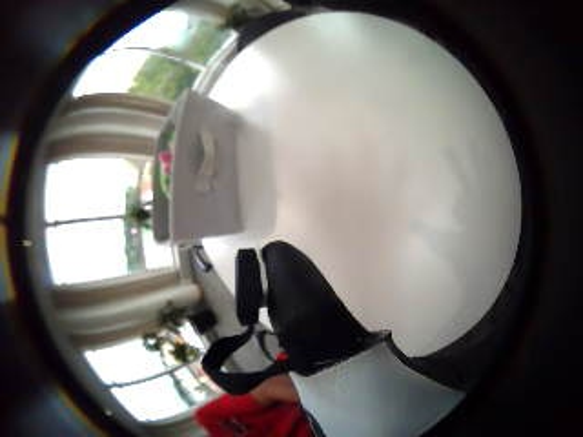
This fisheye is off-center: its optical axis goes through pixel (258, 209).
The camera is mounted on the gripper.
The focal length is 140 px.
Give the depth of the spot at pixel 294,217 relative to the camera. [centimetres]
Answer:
About 22.6 cm
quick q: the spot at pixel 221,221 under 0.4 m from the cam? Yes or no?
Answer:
Yes
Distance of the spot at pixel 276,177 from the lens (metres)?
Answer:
About 0.249 m
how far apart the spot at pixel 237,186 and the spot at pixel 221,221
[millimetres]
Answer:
About 89 mm
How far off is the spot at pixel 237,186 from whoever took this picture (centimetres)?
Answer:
About 31.2 cm
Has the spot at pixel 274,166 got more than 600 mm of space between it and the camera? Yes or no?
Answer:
No
